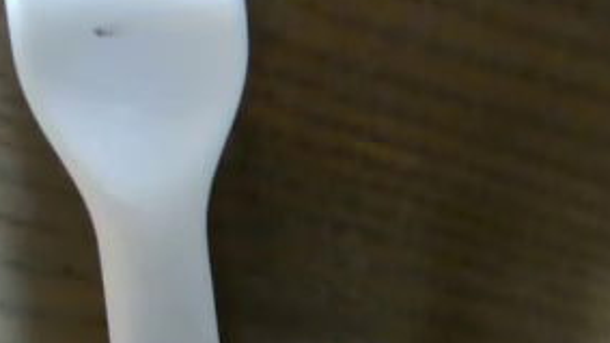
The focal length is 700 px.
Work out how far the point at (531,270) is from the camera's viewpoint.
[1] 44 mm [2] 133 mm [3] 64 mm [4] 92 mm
4
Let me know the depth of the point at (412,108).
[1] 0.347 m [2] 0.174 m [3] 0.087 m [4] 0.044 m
3
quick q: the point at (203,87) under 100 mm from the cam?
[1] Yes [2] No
1
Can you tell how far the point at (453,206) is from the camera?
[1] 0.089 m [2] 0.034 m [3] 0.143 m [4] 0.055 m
1
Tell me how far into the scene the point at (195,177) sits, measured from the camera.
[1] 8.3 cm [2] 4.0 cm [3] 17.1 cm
1
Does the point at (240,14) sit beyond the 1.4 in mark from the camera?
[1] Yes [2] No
1
